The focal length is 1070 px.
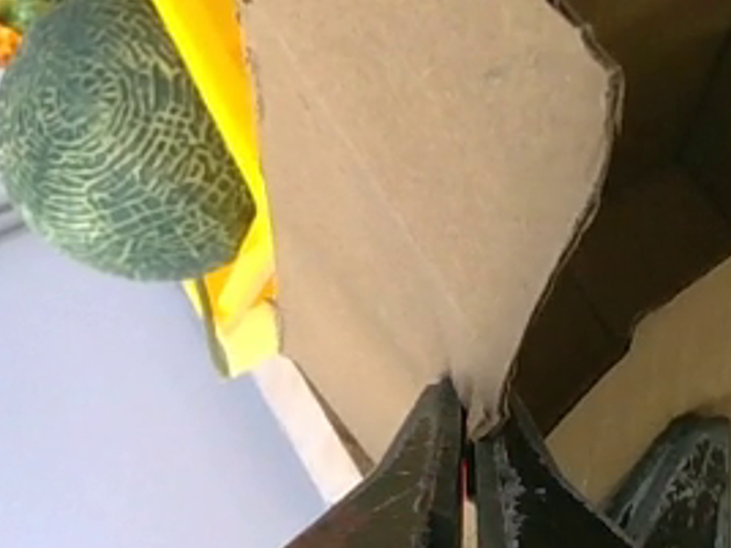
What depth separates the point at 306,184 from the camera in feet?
0.520

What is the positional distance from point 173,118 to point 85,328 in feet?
2.076

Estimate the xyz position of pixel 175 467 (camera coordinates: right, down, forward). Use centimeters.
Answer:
(-15.7, 16.3, 93.1)

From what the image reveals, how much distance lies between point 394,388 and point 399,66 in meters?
0.058

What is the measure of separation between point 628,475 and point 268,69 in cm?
9.4

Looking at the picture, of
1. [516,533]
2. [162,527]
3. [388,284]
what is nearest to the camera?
[516,533]

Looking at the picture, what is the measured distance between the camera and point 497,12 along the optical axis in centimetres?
9.8

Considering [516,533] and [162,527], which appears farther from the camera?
[162,527]

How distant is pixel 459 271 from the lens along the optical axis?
124 mm

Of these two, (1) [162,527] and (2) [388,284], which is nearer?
(2) [388,284]

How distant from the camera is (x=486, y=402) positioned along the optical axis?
0.421ft

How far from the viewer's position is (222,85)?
0.346m

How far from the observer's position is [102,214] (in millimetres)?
395

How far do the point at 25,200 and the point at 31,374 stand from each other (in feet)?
1.930

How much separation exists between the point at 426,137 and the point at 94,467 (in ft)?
2.825

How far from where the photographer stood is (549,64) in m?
0.093

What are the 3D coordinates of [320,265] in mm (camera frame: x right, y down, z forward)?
(-7, -1, 169)

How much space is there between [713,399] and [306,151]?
8.7cm

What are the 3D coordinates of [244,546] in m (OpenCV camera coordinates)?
(-0.098, 0.225, 0.905)

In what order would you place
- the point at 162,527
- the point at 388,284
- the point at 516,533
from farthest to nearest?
the point at 162,527, the point at 388,284, the point at 516,533

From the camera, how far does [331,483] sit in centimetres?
83.6

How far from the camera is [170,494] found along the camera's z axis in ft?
3.024
